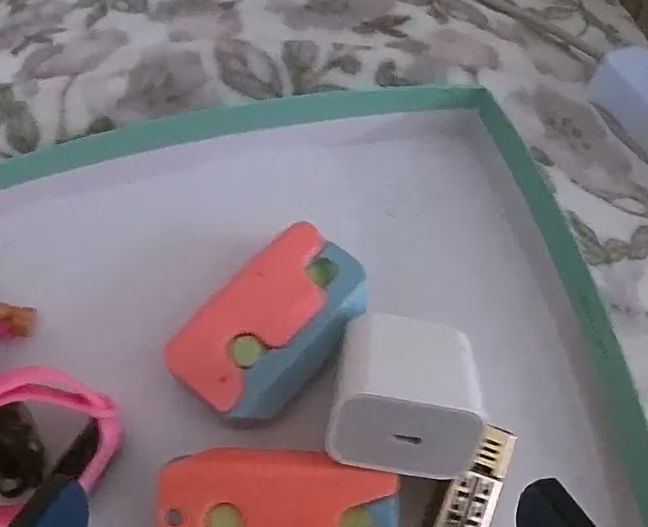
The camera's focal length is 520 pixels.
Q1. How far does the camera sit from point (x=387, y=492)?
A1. 13.4 cm.

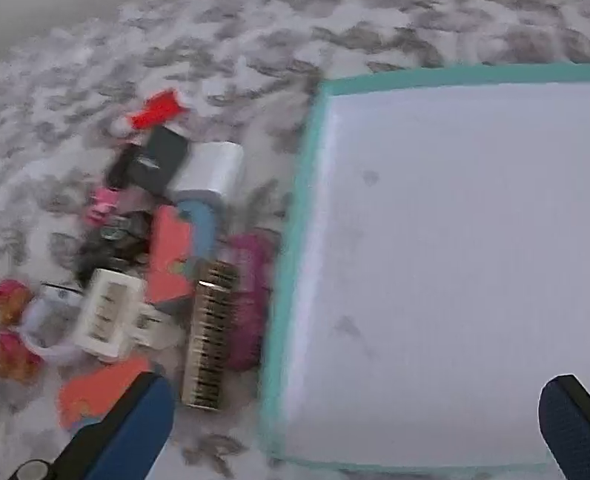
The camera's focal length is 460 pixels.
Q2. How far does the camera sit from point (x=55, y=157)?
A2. 40.7 cm.

